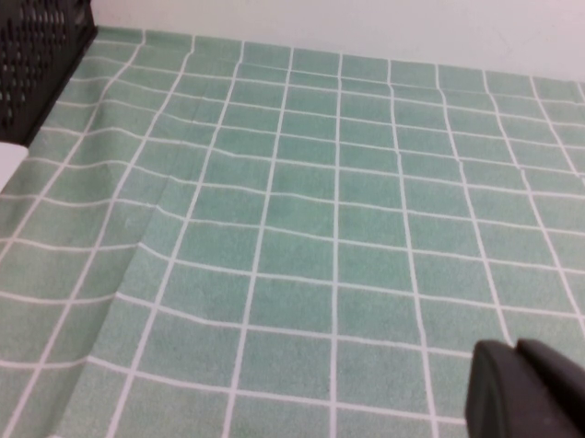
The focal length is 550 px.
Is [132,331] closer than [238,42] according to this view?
Yes

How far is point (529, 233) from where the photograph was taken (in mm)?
391

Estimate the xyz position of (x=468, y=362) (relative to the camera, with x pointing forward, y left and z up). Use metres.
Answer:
(0.302, -0.094, -0.077)

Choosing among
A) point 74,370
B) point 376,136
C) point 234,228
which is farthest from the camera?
point 376,136

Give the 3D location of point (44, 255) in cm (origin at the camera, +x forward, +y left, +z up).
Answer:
(31.5, 14.0, -2.1)

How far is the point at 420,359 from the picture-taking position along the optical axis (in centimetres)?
29.9

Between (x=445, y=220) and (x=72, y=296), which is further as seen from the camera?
(x=445, y=220)

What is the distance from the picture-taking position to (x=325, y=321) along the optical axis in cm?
30.9

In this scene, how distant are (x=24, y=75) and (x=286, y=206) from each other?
0.201 metres

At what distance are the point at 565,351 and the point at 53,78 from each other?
15.95 inches

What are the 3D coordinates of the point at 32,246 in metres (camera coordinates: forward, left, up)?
(0.320, 0.149, -0.016)

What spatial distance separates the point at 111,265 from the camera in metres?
0.317

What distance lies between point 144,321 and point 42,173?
144 millimetres

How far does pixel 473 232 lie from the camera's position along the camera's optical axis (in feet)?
1.262

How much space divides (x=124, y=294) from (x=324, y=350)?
11.2 cm

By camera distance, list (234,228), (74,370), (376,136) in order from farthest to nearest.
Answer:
(376,136) → (234,228) → (74,370)

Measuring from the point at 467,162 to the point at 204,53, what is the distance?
10.34 inches

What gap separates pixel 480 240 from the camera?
37.9cm

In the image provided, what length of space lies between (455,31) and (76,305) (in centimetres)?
43.3

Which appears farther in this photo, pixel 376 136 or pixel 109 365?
pixel 376 136

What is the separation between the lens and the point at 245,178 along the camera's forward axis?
0.396 metres

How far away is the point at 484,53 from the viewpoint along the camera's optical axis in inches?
22.02

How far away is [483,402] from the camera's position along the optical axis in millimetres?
101
